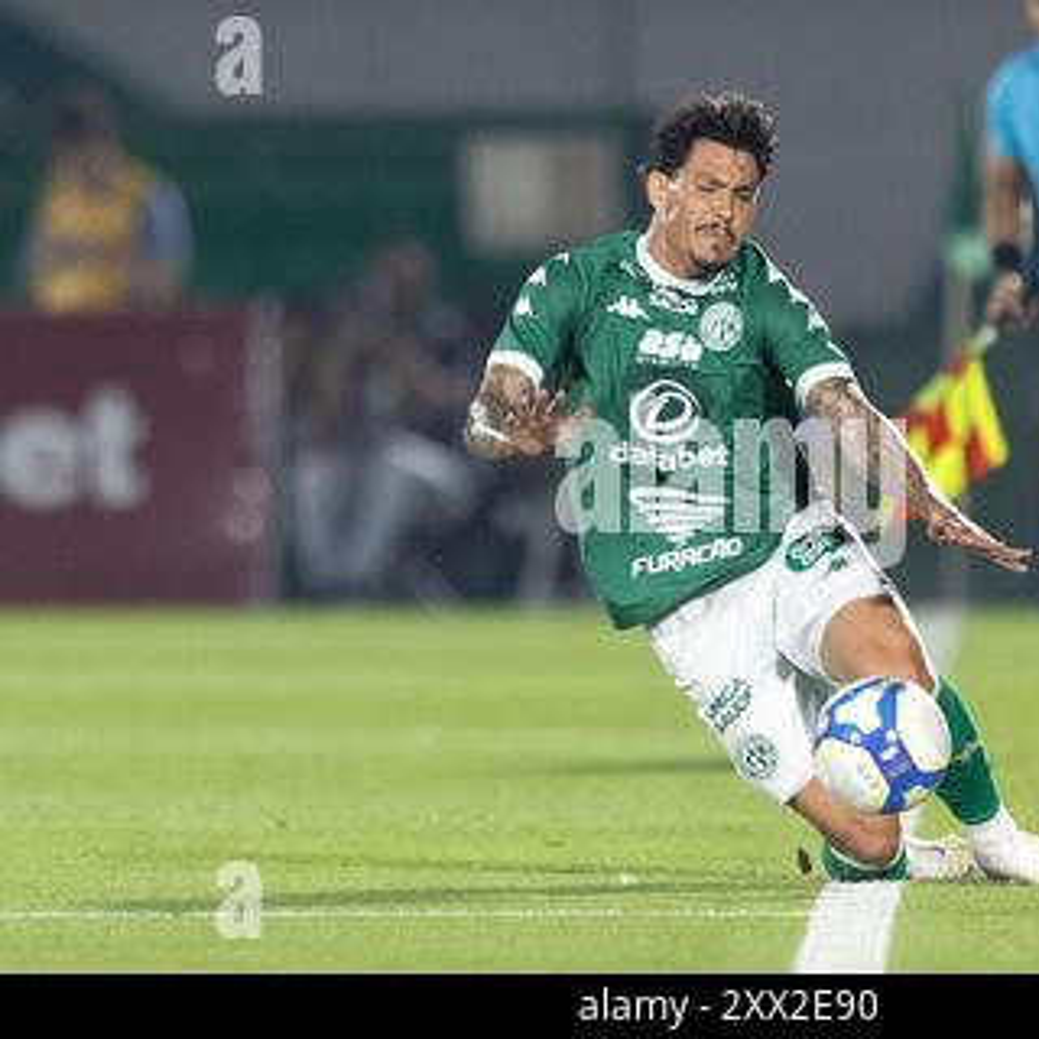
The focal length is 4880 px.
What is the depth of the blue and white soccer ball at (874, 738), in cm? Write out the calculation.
Opposite edges: (814, 746), (952, 746)
Real size ≈ 27.8 cm
Size in the image = 952 − 814 = 138 px
Depth = focal length × real size / size in the image = 4880 × 27.8 / 138 = 983.1 cm
